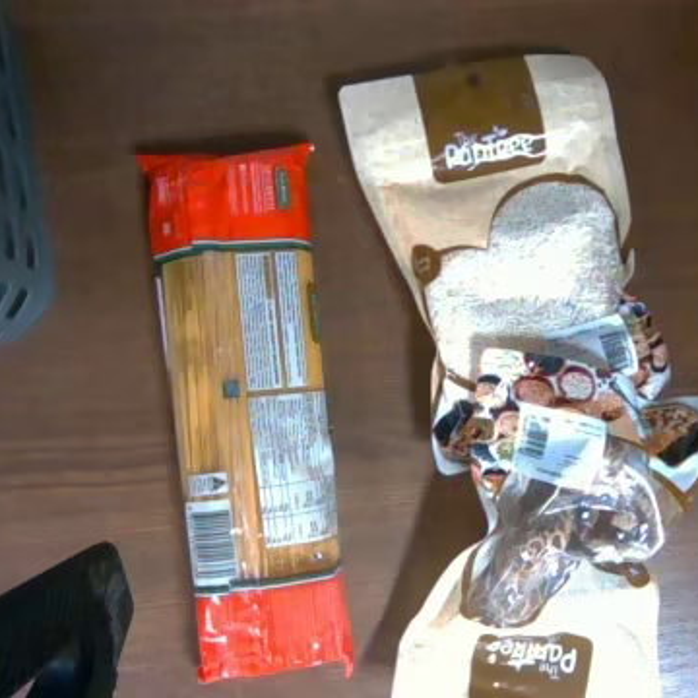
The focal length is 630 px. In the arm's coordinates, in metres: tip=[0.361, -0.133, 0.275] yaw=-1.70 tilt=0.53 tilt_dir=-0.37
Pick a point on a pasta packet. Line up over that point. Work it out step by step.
Pasta packet: pixel (249, 408)
Going straight down, the gripper lands at: (374, 443)
Offset right in the image ≈ -0.067 m
Offset up in the image ≈ 0.022 m
Image right, in the arm's axes = (cos(yaw), sin(yaw)) = (cos(-1.70), sin(-1.70)) = (-0.129, -0.992)
Image up, in the arm's axes = (-sin(yaw), cos(yaw)) = (0.992, -0.129)
Move = offset right · image right + offset up · image up = -0.067 · (-0.129, -0.992) + 0.022 · (0.992, -0.129) = (0.030, 0.064) m
New position = tip + move = (0.361, -0.133) + (0.030, 0.064) = (0.391, -0.069) m
Length of the move = √(0.030² + 0.064²) = 0.071 m
Already lined up (within 0.02 m)? 0.071 ≥ 0.02, so no
